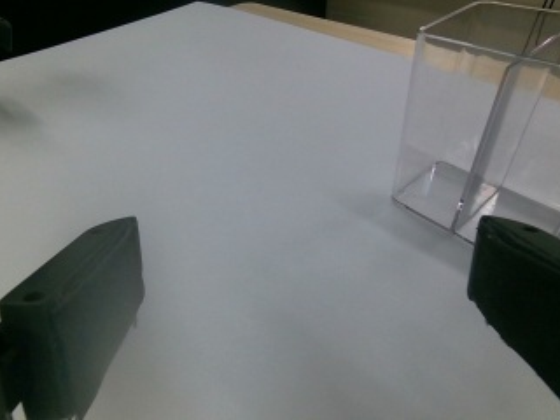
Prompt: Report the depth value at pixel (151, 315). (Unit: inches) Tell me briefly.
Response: Judging by eye, pixel (151, 315) is 7.3 inches from the camera.

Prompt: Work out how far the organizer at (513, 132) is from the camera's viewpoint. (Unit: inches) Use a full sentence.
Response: The organizer at (513, 132) appears at a camera distance of 6.3 inches.

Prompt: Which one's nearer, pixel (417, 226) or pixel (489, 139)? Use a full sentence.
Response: Of pixel (489, 139) and pixel (417, 226), the one nearer the lens is pixel (489, 139).

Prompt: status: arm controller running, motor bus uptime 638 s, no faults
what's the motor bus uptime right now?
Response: the motor bus uptime is 638 s.

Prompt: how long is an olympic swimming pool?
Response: an olympic swimming pool is 50 metres long.

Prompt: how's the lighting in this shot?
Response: it's fairly dim and soft, with a dark background and faint shadows on the surface.

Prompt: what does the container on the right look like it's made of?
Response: it looks like clear plastic, maybe acrylic.

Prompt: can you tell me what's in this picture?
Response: two dark gripper fingers reach over a mostly empty pale surface, with a see-through divided container off to the right.

